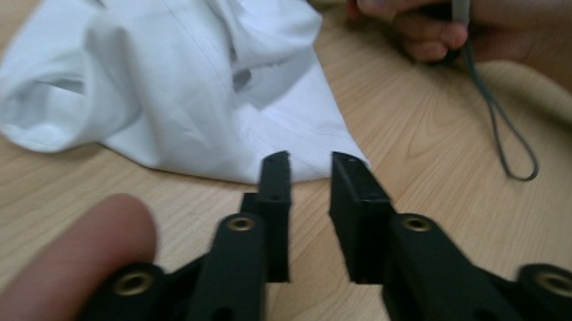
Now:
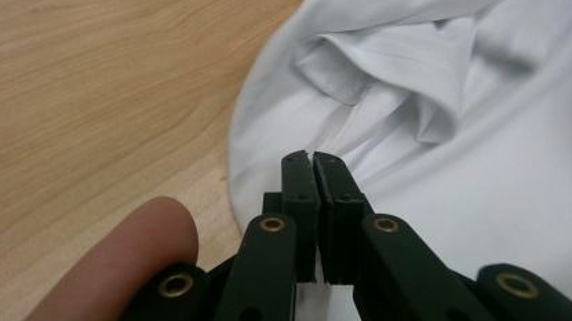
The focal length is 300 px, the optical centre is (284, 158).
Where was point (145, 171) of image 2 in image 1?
[8, 186]
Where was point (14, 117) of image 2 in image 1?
out of view
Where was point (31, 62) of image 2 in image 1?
out of view
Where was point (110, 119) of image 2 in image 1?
out of view
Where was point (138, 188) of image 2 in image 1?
out of view
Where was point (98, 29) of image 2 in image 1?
out of view
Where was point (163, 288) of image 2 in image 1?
on the gripper
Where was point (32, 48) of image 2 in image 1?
out of view
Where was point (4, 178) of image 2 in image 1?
out of view
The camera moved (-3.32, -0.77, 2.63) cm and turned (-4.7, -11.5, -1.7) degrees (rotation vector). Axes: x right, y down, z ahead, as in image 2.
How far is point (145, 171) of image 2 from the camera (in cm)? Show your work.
In image 1: (8, 186)
Lens distortion: small
Without the rotation = (8, 186) rotated by (4.7, 11.5, 1.7) degrees = (103, 153)
Shift in x = 103 - 145 = -42 px
Pixels from centre = 103 - 284 = -181 px
Depth = (focal length * move right - pixels from centre * move ahead) / shift = (300 * (-3.32) - (-181) * 2.63) / (-42) = (-996 - (-476.03)) / (-42) = -519.97 / (-42) = 12.4 cm
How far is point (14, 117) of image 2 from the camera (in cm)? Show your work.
In image 1: out of view, so can't triangulate
Estimated depth ≈ 12.3 cm
